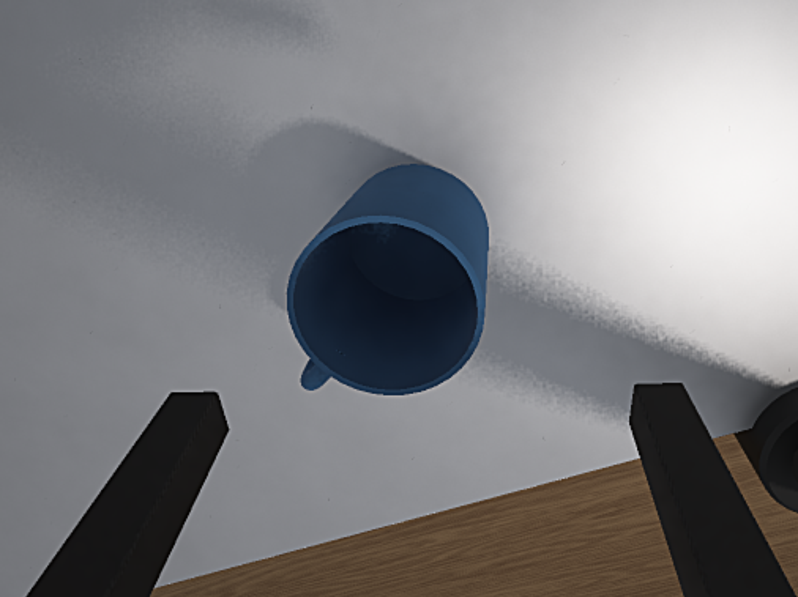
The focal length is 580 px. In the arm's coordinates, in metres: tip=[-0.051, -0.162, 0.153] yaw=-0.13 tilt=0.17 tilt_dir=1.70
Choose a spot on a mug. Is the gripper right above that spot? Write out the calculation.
Mug: pixel (393, 284)
Going straight down, the gripper lands at: (476, 154)
Offset right in the image ≈ -0.051 m
Offset up in the image ≈ -0.077 m
Image right, in the arm's axes = (cos(yaw), sin(yaw)) = (cos(-0.13), sin(-0.13)) = (0.992, -0.130)
Image up, in the arm's axes = (-sin(yaw), cos(yaw)) = (0.130, 0.992)
Move = offset right · image right + offset up · image up = -0.051 · (0.992, -0.130) + (-0.077) · (0.130, 0.992) = (-0.061, -0.070) m
New position = tip + move = (-0.051, -0.162) + (-0.061, -0.070) = (-0.112, -0.232) m
Length of the move = √((-0.061)² + (-0.070)²) = 0.093 m
Lined up (within 0.02 m)? 0.093 ≥ 0.02, so no
